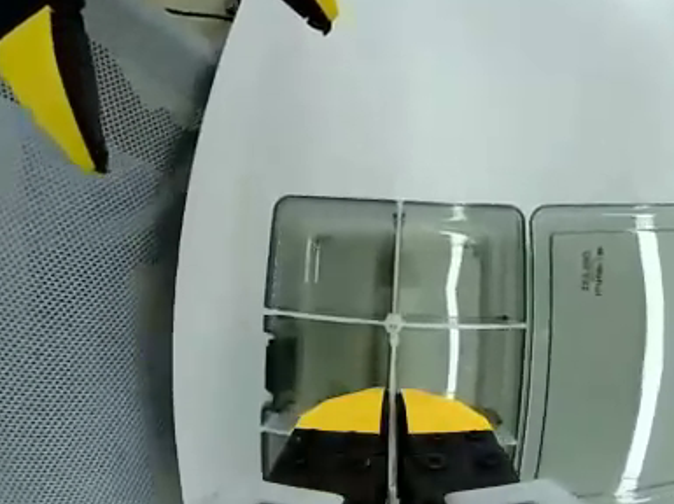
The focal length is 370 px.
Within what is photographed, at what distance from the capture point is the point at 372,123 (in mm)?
221

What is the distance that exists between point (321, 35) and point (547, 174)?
186 mm

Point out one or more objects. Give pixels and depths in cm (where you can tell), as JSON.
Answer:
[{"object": "clear plastic box", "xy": [324, 308]}, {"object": "thin clear divider", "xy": [391, 366]}, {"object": "grey mesh chair", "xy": [35, 378]}, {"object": "white table", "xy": [526, 28], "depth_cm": 21.8}]

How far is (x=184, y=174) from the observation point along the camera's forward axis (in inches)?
10.06

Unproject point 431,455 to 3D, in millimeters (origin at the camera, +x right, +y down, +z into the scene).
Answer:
(19, 45, 70)

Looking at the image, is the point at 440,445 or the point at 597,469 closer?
the point at 440,445

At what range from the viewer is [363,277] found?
0.673ft

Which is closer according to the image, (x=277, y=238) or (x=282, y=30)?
(x=277, y=238)

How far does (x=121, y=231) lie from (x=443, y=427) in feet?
0.754

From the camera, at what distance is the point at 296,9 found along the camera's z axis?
0.083 metres

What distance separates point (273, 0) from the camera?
25.3cm

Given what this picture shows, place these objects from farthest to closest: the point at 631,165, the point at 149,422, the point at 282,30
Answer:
the point at 282,30, the point at 149,422, the point at 631,165

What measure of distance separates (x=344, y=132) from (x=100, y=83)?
0.170m

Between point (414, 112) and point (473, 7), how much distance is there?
0.115m

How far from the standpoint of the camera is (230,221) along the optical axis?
0.736ft

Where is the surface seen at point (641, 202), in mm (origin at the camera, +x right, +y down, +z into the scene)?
(204, -31, 186)

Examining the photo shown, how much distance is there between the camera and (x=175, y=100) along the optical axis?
0.788ft

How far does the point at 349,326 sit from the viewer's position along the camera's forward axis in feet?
0.662
